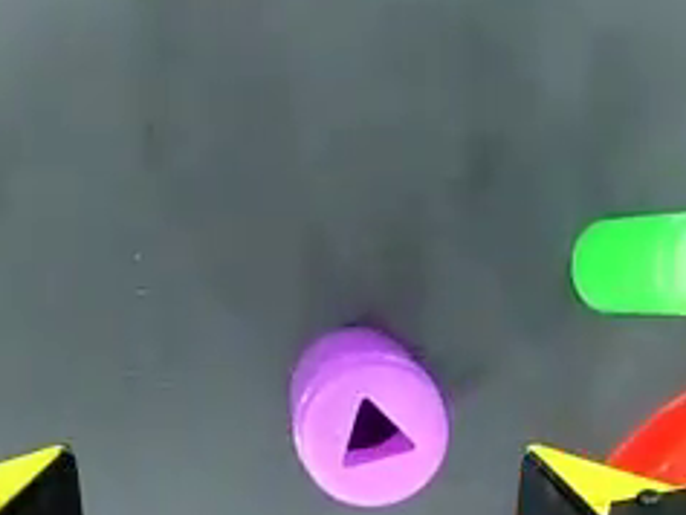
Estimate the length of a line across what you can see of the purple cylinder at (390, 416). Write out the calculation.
True span ≈ 2.9 cm
Opposite edges: (293, 416), (447, 416)
Apparent span = 447 − 293 = 154 px
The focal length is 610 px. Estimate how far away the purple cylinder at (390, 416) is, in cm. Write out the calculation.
Depth = focal length × true span ÷ apparent span = 610 × 2.9 ÷ 154 = 11.5 cm
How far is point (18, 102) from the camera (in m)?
0.170
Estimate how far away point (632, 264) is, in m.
0.136
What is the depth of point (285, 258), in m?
0.167
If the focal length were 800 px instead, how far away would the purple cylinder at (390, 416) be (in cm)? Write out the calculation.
Depth = focal length × true span ÷ apparent span = 800 × 2.9 ÷ 154 = 15.1 cm
